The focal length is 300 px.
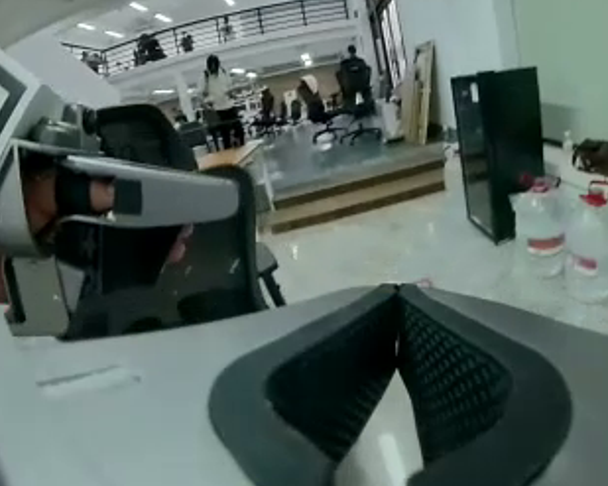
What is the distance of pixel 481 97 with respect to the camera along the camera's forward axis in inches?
48.37

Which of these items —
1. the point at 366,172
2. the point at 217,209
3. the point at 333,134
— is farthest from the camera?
the point at 333,134

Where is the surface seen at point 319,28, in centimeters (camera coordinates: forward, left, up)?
(616.8, -7.8, 517.3)

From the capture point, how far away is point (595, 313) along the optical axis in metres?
0.954

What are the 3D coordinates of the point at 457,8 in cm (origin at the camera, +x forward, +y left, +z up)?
(180.5, -125.7, 202.5)

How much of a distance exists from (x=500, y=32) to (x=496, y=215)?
1.401 meters

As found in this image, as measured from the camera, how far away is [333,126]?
5196mm

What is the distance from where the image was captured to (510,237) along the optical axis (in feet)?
5.268

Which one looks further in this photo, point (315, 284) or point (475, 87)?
point (315, 284)

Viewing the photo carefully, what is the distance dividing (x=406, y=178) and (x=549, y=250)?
1.848 m

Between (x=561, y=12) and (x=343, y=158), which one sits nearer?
(x=561, y=12)

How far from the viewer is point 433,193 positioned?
2560 mm

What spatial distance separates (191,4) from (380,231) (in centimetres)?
768.7

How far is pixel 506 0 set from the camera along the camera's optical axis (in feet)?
4.296

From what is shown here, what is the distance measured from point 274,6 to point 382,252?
23.382 ft

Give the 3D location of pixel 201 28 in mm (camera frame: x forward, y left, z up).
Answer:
(6510, 3006, 5104)

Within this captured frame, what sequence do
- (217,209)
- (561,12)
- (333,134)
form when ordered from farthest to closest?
(333,134) > (561,12) > (217,209)

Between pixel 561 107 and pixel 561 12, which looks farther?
pixel 561 107

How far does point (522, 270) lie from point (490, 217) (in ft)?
1.292

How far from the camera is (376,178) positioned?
2887mm

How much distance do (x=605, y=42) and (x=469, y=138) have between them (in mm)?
1022

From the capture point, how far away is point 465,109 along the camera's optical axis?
1452mm

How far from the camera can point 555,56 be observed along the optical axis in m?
1.167
